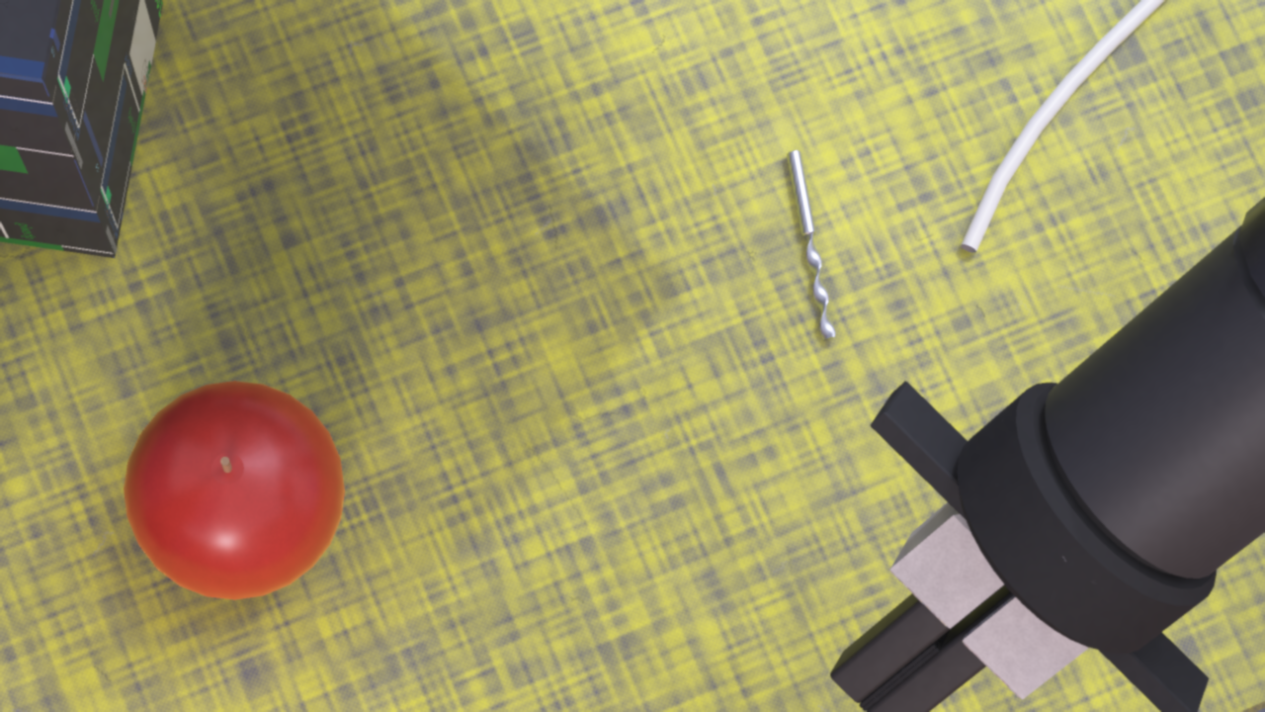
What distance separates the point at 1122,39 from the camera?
0.88 meters

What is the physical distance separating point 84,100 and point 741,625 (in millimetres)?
259

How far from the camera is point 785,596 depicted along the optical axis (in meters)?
0.83

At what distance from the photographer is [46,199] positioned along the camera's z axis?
787mm

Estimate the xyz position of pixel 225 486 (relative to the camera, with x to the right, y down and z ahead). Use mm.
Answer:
(-118, 38, 764)

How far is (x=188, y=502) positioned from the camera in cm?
76.4

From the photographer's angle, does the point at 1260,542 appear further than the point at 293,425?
Yes

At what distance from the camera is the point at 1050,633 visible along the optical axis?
2.073 ft

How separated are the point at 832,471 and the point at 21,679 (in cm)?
26.1

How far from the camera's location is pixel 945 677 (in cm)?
65.1

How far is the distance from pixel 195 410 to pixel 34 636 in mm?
95

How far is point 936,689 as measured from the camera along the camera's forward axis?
65.3 cm

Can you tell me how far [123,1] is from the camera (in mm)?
787

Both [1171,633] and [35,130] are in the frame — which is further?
[1171,633]

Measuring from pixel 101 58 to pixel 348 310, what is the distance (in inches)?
4.85

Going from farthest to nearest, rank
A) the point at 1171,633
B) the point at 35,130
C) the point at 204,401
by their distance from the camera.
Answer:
the point at 1171,633
the point at 204,401
the point at 35,130

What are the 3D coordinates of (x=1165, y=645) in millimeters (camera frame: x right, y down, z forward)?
(130, 70, 639)

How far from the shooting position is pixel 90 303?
0.84 metres

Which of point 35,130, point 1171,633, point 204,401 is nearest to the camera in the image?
point 35,130

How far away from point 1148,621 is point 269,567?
281 mm

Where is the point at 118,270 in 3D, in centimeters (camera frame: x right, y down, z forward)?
(-16.4, -2.7, 84.0)

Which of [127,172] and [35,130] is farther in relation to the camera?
[127,172]

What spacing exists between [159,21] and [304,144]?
0.06 metres
